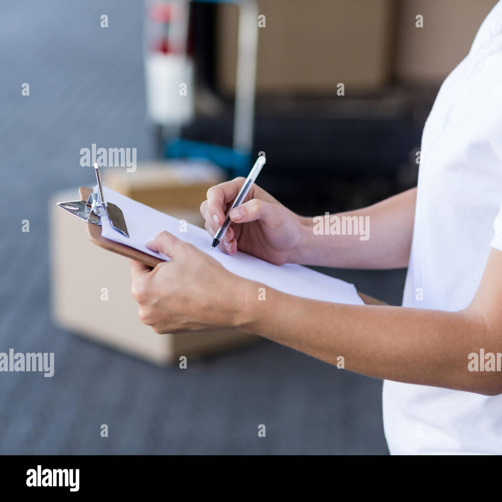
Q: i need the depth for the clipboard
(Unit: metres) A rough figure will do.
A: 1.11
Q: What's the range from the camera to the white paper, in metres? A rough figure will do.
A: 1.16
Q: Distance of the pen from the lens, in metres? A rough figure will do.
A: 1.19
